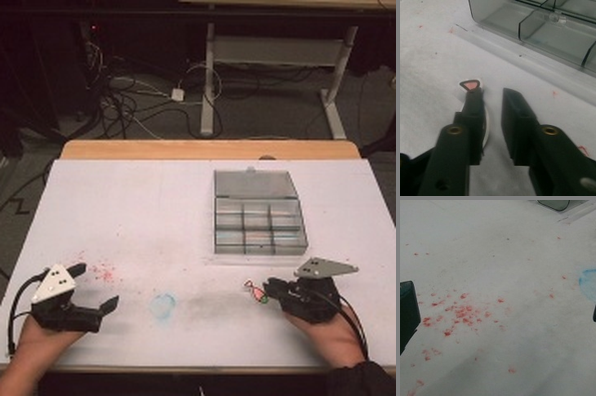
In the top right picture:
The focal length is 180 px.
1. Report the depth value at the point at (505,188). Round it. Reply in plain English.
The camera is separated from the point at (505,188) by 11 centimeters.
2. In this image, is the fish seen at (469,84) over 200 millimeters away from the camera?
No.
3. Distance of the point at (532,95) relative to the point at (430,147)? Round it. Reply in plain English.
The actual distance between the point at (430,147) and the point at (532,95) is close to 8 centimeters.
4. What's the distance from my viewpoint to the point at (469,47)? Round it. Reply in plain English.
The point at (469,47) lies at roughly 18 centimeters from the camera.
